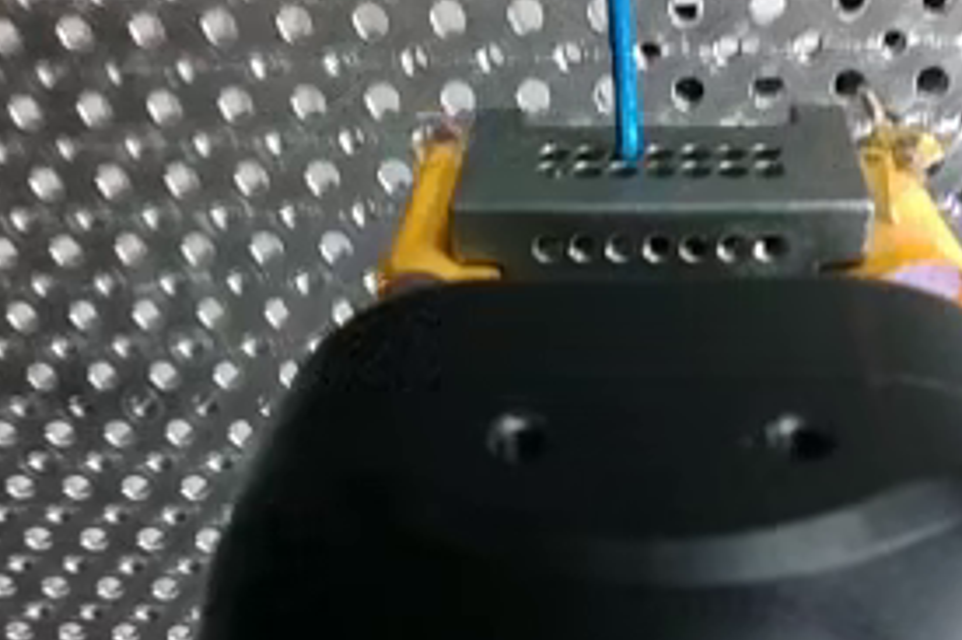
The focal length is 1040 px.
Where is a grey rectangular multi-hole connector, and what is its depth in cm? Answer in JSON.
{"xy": [739, 201], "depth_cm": 11.9}
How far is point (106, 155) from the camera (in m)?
0.291
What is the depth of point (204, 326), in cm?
31.1
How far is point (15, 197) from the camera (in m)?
0.299
